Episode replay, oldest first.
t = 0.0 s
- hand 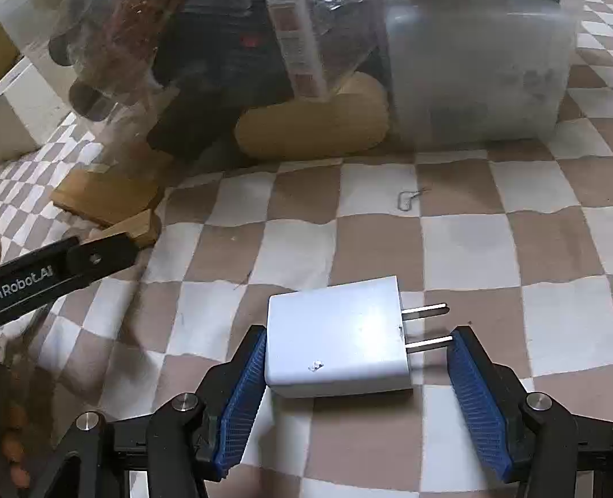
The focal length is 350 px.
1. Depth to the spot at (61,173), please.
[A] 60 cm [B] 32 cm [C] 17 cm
B
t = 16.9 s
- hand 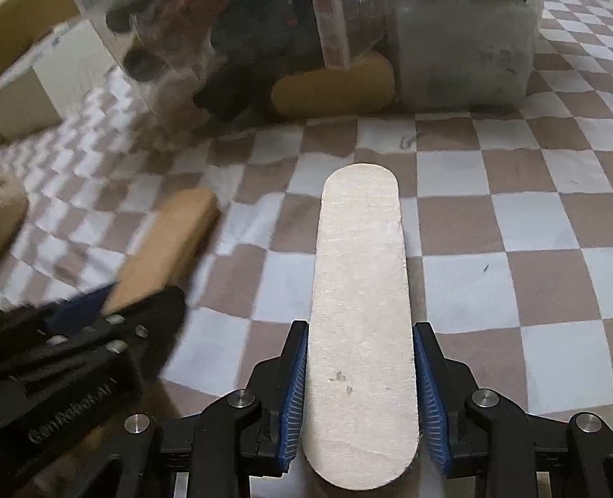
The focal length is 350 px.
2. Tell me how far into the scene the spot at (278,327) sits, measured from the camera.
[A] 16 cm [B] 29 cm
A
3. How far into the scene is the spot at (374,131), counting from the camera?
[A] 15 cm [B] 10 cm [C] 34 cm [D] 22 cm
D
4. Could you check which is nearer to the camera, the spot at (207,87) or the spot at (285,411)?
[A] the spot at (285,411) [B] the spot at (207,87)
A
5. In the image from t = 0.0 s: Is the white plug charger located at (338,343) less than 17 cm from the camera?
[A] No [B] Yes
B
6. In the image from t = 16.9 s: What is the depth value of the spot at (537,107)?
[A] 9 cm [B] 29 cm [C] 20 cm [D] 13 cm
C
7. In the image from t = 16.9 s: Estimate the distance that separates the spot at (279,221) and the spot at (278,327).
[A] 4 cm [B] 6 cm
B
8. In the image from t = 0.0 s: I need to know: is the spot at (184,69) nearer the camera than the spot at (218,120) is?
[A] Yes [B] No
A
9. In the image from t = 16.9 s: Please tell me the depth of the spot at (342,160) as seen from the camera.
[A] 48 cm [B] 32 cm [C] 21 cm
C
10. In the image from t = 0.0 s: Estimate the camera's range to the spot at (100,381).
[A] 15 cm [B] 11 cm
A
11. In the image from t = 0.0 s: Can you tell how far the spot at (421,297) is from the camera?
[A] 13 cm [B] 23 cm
A
